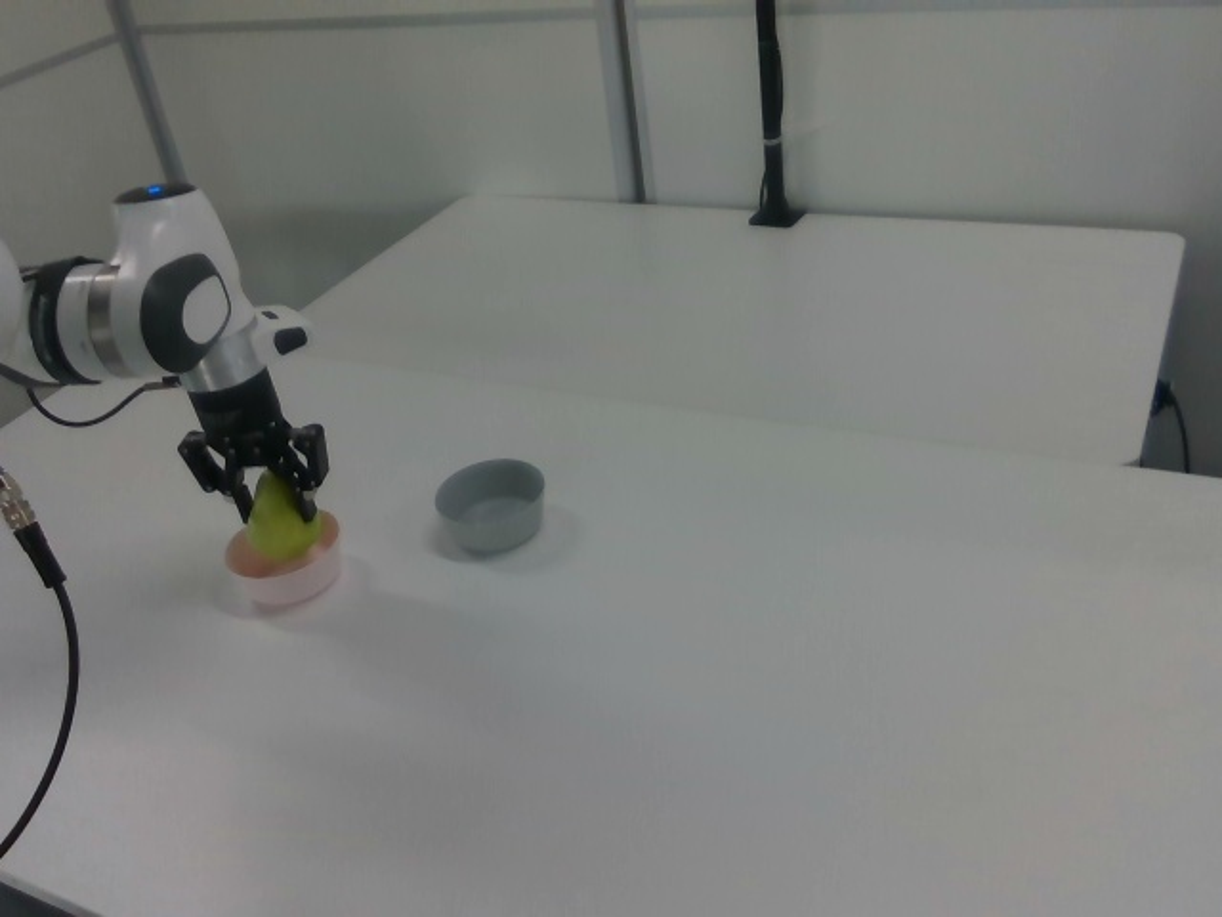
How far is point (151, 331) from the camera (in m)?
0.915
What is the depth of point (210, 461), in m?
1.160
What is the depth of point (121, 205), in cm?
96.3
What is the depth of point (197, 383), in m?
1.048
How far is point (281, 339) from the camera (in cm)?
107.9
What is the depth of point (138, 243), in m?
0.943
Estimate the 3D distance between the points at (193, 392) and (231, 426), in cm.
4.7
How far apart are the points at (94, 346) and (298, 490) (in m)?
0.276
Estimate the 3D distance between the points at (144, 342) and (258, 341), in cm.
15.1
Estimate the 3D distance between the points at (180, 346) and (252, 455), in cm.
21.5
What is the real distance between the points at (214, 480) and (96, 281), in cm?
28.9
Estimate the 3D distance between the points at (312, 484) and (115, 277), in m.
0.294
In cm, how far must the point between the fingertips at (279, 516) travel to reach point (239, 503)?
4.2
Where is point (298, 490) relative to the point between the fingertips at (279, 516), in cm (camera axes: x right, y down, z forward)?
3.0, -2.8, -4.0
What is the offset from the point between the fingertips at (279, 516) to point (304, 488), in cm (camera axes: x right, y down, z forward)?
3.5, -3.0, -3.7
